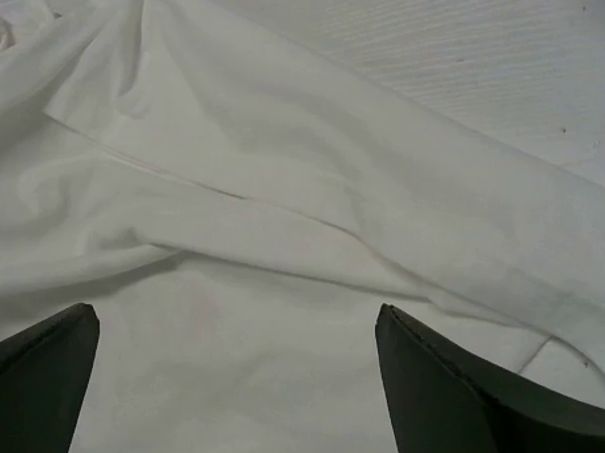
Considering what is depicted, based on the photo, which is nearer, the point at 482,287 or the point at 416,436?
the point at 416,436

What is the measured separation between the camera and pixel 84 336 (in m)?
0.13

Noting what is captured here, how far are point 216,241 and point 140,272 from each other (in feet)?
0.21

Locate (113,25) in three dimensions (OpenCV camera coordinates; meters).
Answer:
(-0.151, -0.160, 0.412)

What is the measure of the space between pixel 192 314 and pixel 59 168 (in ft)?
0.59

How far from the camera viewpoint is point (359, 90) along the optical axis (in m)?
0.32

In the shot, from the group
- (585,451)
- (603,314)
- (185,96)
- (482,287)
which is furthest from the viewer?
(185,96)

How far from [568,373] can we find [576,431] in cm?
20.1

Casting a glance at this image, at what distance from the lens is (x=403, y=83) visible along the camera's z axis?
0.31 meters

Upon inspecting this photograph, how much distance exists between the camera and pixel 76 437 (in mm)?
339

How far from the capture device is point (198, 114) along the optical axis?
1.189ft

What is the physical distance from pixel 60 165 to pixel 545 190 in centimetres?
34.3

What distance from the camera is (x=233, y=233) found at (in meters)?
0.33

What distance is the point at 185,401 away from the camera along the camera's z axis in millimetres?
313

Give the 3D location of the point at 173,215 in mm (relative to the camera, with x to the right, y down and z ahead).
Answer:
(-88, -7, 349)

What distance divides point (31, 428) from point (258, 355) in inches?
8.12

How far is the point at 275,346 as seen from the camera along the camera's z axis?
11.75 inches

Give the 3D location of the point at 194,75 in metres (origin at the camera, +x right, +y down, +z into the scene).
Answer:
(-0.077, -0.108, 0.373)

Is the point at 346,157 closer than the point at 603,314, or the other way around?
the point at 603,314

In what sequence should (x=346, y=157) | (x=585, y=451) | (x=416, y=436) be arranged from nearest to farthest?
(x=585, y=451)
(x=416, y=436)
(x=346, y=157)

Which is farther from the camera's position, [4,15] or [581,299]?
[4,15]

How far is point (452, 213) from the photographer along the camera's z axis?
0.916 ft

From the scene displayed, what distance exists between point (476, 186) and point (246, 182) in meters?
0.14
